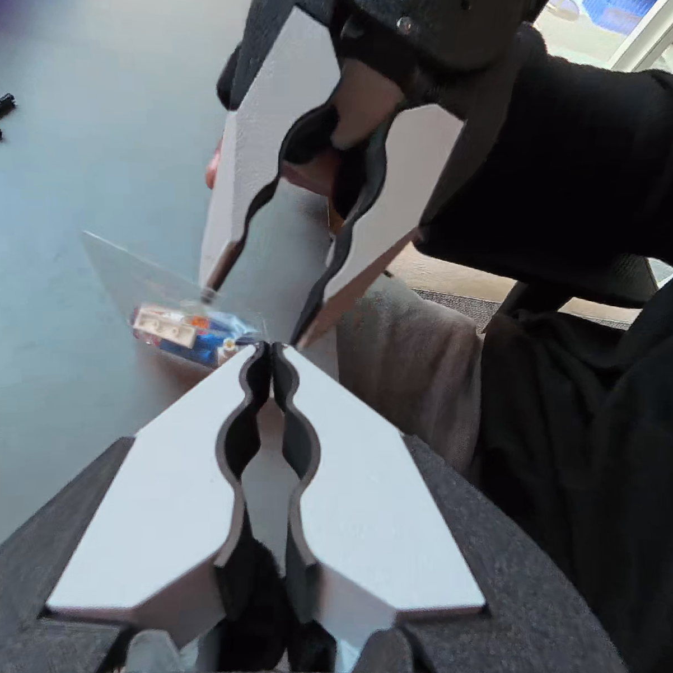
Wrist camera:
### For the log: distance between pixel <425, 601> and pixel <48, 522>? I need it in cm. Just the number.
6.2

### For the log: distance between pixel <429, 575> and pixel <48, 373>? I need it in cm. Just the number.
17.4

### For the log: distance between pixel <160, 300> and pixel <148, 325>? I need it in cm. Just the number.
0.9

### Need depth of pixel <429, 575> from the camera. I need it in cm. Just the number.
6.7

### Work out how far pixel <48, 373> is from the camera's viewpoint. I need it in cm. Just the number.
17.4

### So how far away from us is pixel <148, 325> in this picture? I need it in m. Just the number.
0.150

